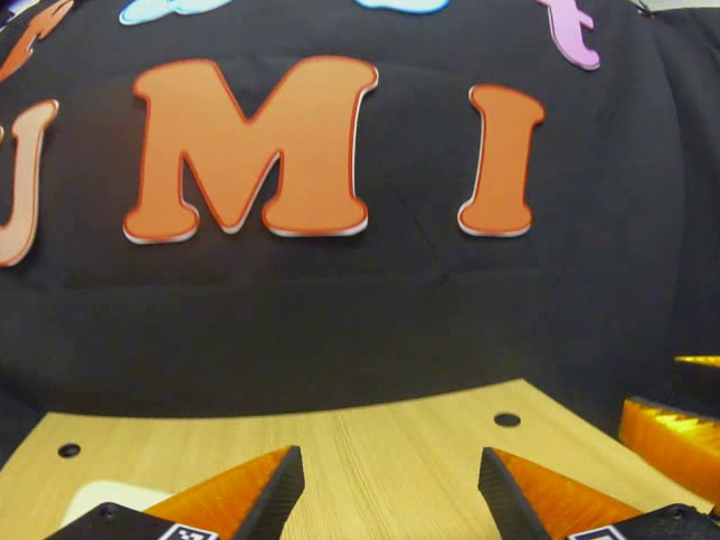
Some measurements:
### Between the surface at <162, 476> and the surface at <479, 361>, which is nearer the lens?
the surface at <162, 476>

### The surface at <253, 92> farther than the surface at <499, 498> by?
37.5 centimetres

### Camera distance of the surface at <477, 44>?
49.6 centimetres

